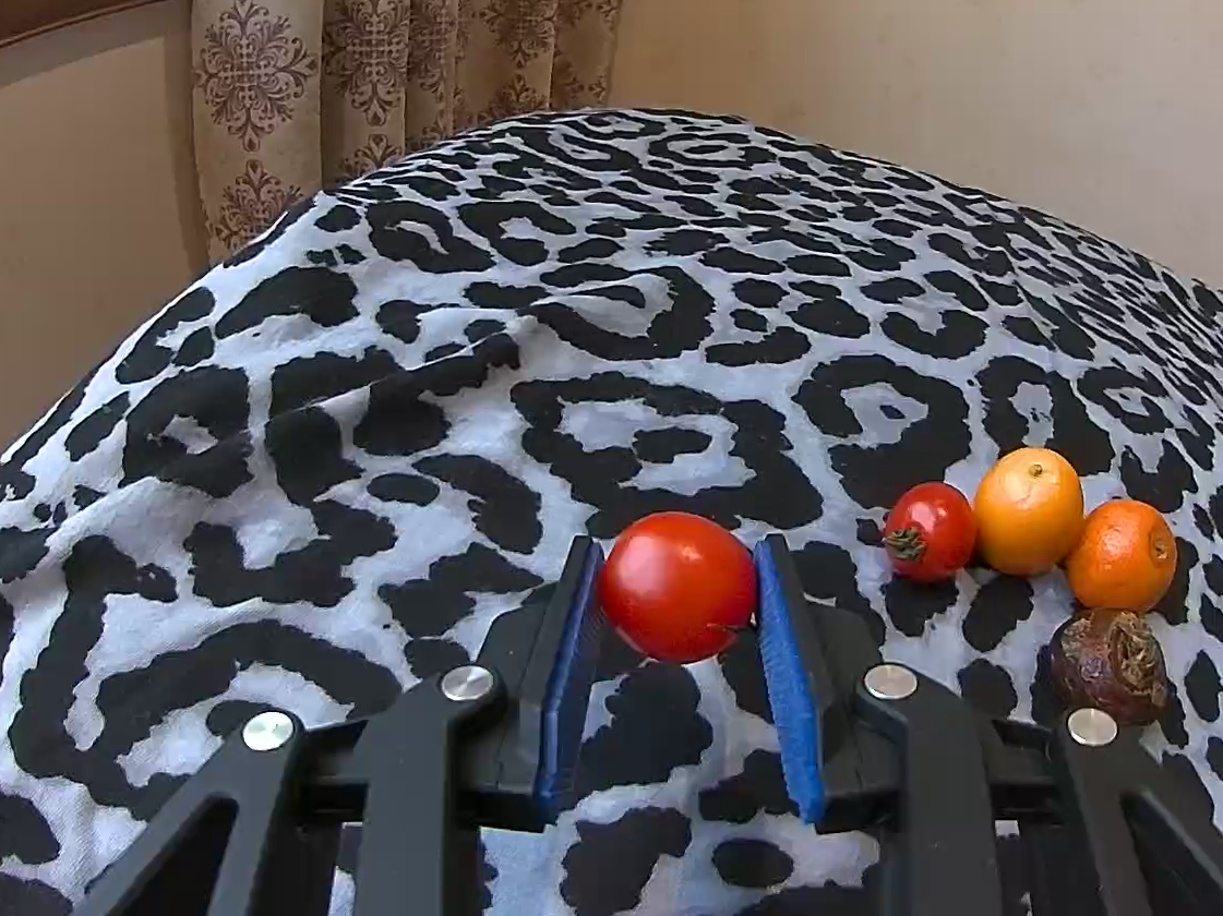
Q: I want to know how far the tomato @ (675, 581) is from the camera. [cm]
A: Maybe 11.0 centimetres.
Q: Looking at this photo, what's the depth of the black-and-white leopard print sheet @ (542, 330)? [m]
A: The depth is 0.231 metres.
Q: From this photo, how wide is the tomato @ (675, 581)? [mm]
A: That'd be about 27 millimetres.
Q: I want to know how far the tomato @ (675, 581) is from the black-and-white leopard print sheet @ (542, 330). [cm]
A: It comes to 14.0 centimetres.
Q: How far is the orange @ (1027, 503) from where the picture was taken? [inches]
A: 6.9 inches, roughly.
